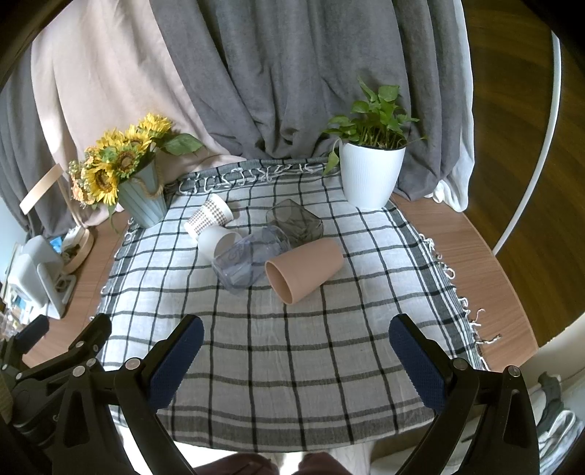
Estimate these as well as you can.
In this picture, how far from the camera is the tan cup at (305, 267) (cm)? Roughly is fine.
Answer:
32
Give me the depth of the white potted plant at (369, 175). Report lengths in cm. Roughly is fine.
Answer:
42
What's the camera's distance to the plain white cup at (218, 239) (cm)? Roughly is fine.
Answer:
36
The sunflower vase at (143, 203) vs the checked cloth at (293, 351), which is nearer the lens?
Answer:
checked cloth
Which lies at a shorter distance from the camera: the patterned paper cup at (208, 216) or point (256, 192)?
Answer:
patterned paper cup at (208, 216)
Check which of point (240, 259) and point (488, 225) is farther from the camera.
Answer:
point (488, 225)
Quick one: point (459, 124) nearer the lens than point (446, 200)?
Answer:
yes
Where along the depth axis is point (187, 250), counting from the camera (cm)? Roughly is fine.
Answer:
44
